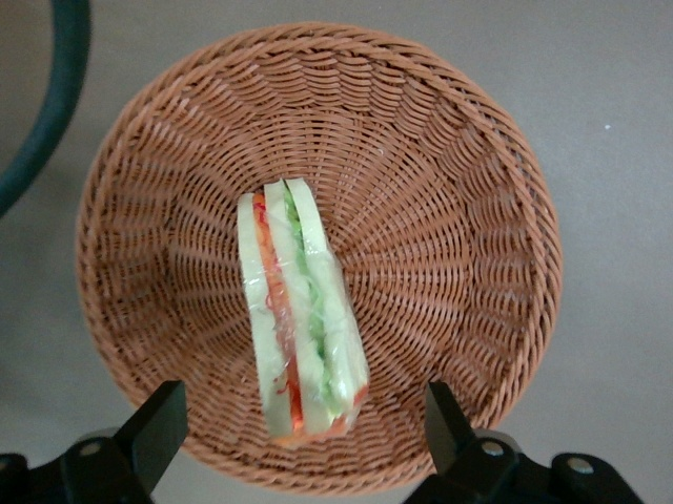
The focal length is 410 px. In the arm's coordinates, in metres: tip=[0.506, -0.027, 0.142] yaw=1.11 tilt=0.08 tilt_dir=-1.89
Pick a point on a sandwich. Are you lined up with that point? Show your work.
Sandwich: pixel (302, 313)
Going straight down, the gripper lands at: (318, 357)
Gap right in the image ≈ -0.011 m
Gap up in the image ≈ 0.017 m
Image right, in the arm's axes = (cos(yaw), sin(yaw)) = (cos(1.11), sin(1.11)) = (0.445, 0.896)
Image up, in the arm's axes = (-sin(yaw), cos(yaw)) = (-0.896, 0.445)
Move = gap right × image right + gap up × image up = -0.011 × (0.445, 0.896) + 0.017 × (-0.896, 0.445) = (-0.020, -0.002) m
Target = tip + move = (0.506, -0.027) + (-0.020, -0.002) = (0.486, -0.029) m
Length of the move = √((-0.020)² + (-0.002)²) = 0.02010 m
Lined up (within 0.02 m)? 0.02010 ≥ 0.02, so no
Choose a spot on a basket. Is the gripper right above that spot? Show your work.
Basket: pixel (463, 179)
Going straight down, the gripper lands at: (318, 357)
Gap right in the image ≈ 0.083 m
Gap up in the image ≈ 0.083 m
Image right, in the arm's axes = (cos(yaw), sin(yaw)) = (cos(1.11), sin(1.11)) = (0.445, 0.896)
Image up, in the arm's axes = (-sin(yaw), cos(yaw)) = (-0.896, 0.445)
Move = gap right × image right + gap up × image up = 0.083 × (0.445, 0.896) + 0.083 × (-0.896, 0.445) = (-0.037, 0.111) m
Target = tip + move = (0.506, -0.027) + (-0.037, 0.111) = (0.469, 0.084) m
Length of the move = √((-0.037)² + 0.111²) = 0.117 m
Lined up (within 0.02 m)? 0.117 ≥ 0.02, so no
